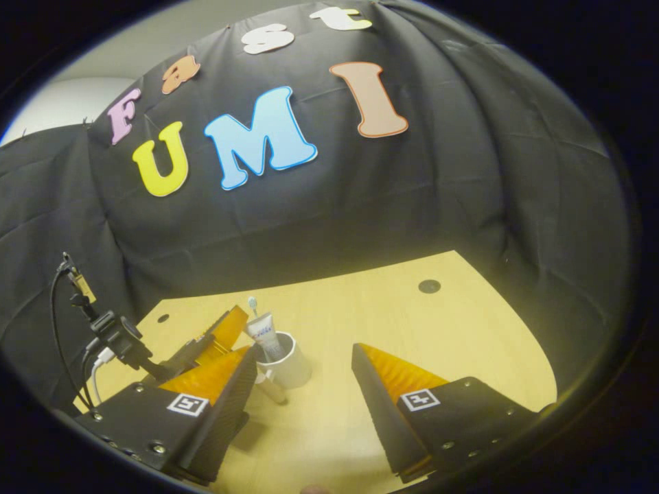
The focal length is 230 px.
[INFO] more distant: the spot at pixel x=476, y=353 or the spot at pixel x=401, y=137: The spot at pixel x=401, y=137.
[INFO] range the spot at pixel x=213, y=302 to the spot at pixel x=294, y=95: 79.3 cm.
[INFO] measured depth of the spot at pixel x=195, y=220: 71.1 cm.
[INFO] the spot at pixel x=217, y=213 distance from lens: 69.6 cm.
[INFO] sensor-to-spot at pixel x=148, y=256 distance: 78.4 cm.
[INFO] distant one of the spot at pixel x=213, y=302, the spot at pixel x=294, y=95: The spot at pixel x=213, y=302.
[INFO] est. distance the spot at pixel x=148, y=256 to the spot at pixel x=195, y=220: 39.5 cm.
